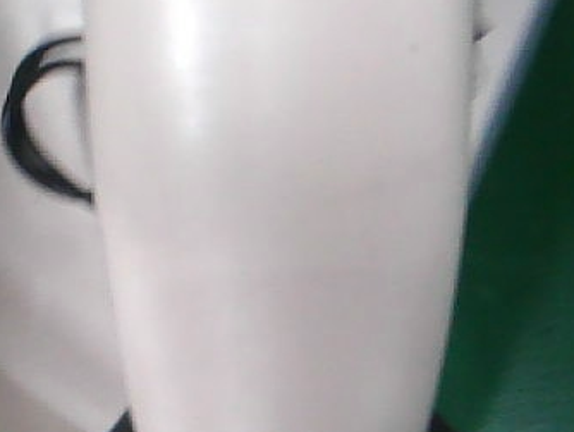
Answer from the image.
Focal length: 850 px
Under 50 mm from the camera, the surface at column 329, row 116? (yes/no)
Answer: No
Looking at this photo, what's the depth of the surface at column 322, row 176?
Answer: Looks like 75 mm.
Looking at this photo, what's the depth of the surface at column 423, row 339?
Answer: Around 83 mm.
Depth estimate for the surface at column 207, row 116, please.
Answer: Roughly 74 mm.
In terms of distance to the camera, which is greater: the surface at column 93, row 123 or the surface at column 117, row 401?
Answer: It's the surface at column 117, row 401.
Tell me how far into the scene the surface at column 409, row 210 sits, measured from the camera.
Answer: 78 mm from the camera.
